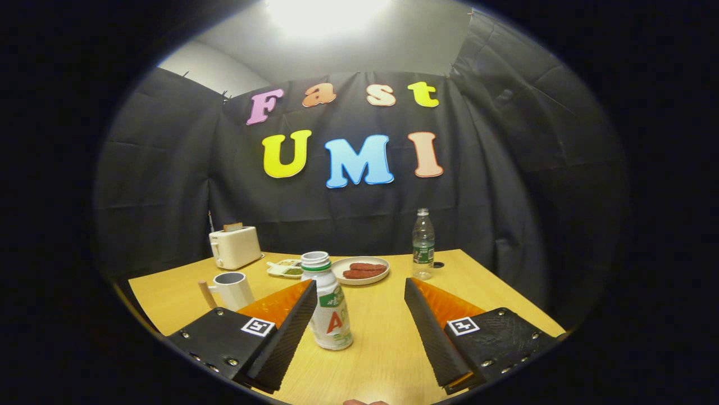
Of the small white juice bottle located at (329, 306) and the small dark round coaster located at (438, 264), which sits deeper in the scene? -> the small dark round coaster
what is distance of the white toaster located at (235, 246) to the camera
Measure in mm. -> 550 mm
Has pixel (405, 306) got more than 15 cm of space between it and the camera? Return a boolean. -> true
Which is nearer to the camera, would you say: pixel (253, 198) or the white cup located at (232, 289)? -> the white cup located at (232, 289)
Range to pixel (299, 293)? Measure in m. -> 0.114 m
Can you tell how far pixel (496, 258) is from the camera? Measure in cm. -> 75.3 cm
